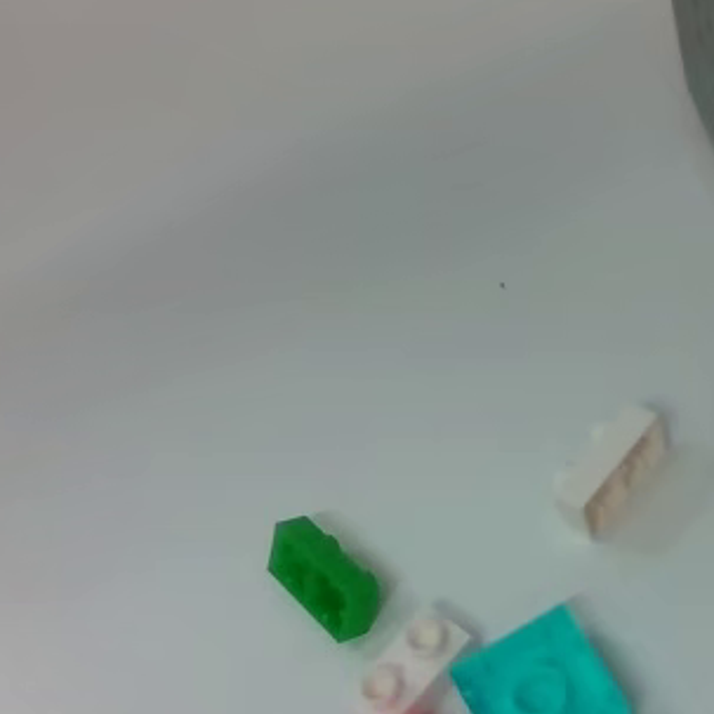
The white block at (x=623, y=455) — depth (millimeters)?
343 mm.
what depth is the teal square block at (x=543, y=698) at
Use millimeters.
324 mm.
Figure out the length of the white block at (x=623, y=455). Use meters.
0.034 m.
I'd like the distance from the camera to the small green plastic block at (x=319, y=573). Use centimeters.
34.9 cm.
